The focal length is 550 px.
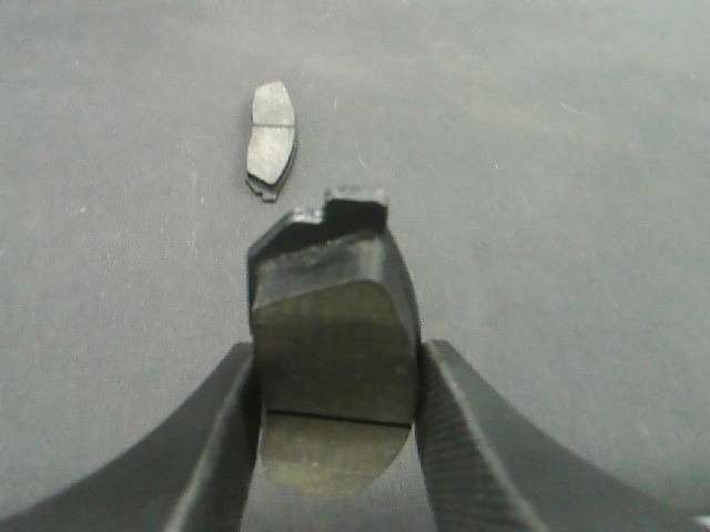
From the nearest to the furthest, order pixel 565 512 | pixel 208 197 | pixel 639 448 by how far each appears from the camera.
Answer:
pixel 565 512 < pixel 639 448 < pixel 208 197

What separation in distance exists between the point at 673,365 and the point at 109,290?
0.374m

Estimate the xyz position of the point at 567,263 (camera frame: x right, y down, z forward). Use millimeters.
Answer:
(163, 15, 400)

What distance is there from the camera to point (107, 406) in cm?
32.3

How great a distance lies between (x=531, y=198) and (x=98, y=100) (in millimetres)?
344

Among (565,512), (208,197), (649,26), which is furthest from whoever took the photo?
(649,26)

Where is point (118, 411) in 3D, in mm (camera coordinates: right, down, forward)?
(-129, 98, 322)

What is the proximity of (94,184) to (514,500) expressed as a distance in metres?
0.387

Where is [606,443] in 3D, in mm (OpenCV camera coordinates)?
(162, 123, 340)

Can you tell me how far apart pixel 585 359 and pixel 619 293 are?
0.200 ft

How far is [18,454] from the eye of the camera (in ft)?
1.011

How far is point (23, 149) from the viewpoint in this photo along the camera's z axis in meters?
0.400

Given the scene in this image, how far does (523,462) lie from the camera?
0.244 ft

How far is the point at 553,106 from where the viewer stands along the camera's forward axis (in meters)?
0.481

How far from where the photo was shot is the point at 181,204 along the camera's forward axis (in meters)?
0.393

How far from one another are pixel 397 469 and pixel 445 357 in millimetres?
237

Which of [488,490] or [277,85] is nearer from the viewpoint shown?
[488,490]

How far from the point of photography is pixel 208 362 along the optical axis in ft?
1.115

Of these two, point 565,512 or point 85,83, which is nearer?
point 565,512

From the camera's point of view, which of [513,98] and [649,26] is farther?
[649,26]

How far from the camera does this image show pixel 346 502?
31.3cm

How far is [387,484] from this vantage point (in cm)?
31.8

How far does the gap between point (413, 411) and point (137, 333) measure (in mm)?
270
